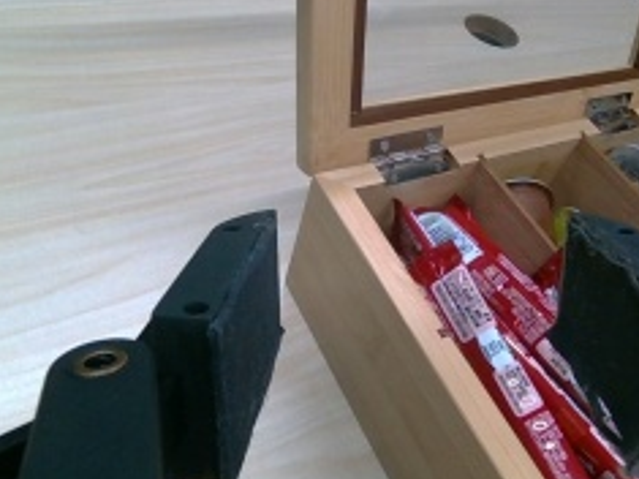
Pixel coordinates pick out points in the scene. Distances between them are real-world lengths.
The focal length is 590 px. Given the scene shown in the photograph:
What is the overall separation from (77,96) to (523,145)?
0.801 feet

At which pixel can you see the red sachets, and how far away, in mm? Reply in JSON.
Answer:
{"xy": [504, 352], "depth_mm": 194}

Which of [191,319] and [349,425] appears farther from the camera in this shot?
[349,425]

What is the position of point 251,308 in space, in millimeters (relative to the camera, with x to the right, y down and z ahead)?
(-10, 10, 88)

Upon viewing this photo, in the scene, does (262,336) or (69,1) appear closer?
(262,336)

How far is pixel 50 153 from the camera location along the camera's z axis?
0.311 metres

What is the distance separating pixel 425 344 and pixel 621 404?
111 mm

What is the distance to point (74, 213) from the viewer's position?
290mm

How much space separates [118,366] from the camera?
0.229ft

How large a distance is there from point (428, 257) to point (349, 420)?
0.082 m

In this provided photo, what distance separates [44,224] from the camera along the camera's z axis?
0.930 ft

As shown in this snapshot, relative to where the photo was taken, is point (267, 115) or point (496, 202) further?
point (267, 115)

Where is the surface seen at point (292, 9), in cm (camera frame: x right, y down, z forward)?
(-2.0, -17.4, 44.8)

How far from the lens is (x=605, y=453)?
0.177 meters

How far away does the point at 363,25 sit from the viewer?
8.34 inches

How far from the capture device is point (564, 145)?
0.283m

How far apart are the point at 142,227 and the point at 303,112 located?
4.36 inches

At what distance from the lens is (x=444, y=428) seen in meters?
0.190
